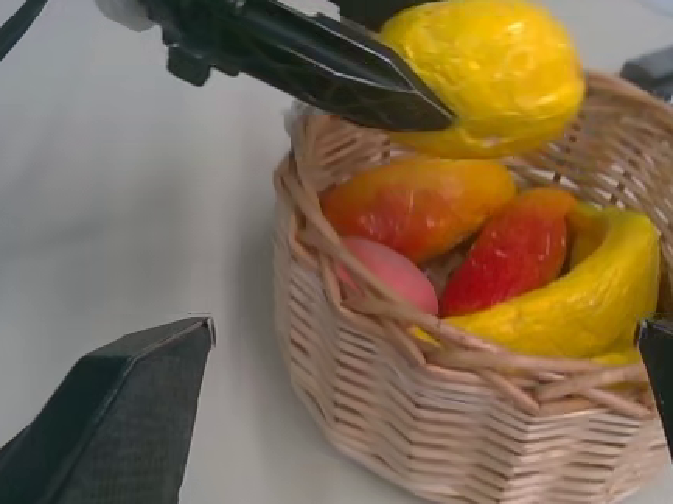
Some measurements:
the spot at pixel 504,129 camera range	0.190 m.
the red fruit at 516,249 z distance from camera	0.270 m.
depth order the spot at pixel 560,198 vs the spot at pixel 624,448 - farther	The spot at pixel 560,198.
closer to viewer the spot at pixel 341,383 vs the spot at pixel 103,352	The spot at pixel 103,352.
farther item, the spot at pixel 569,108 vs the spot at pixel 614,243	The spot at pixel 614,243.
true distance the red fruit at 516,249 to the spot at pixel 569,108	0.089 m.
